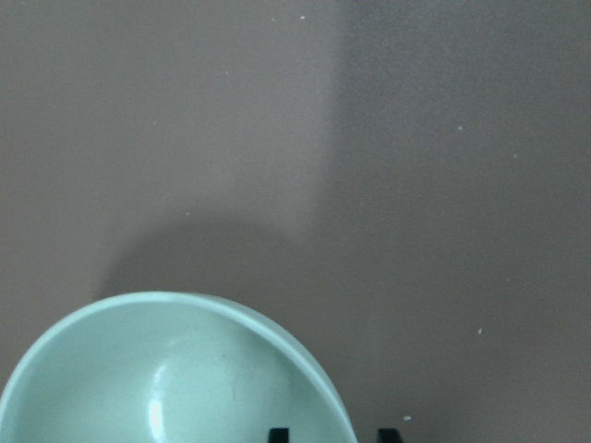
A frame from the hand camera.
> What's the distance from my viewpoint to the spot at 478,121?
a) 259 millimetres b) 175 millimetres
b
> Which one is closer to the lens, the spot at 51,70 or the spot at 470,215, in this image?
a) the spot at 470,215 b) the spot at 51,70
a
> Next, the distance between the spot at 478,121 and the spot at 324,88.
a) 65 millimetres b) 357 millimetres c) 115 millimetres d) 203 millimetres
a
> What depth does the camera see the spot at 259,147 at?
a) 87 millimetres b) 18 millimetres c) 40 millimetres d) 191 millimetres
d
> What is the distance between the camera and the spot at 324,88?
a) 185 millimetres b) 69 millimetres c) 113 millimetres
a
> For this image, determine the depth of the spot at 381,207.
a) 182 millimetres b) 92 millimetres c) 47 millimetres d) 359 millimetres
a
